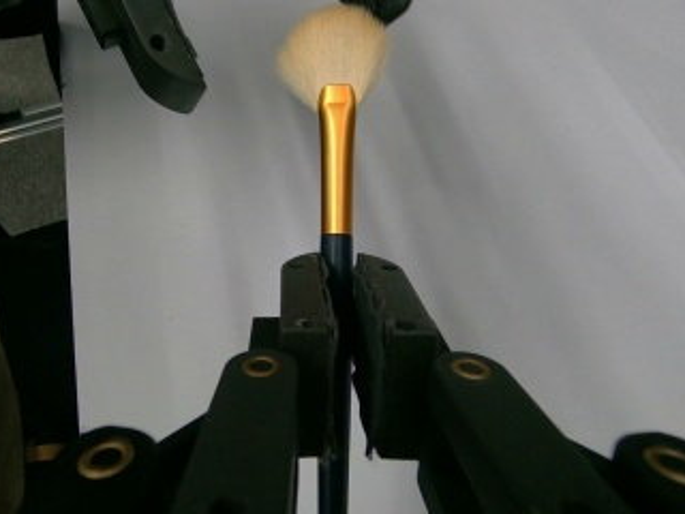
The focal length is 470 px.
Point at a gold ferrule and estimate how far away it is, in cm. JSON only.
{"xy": [337, 95], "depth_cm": 8.6}
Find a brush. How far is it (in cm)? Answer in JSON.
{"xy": [330, 58], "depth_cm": 8.7}
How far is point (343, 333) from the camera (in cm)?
9.1
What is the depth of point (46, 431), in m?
0.296
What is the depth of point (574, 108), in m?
0.229
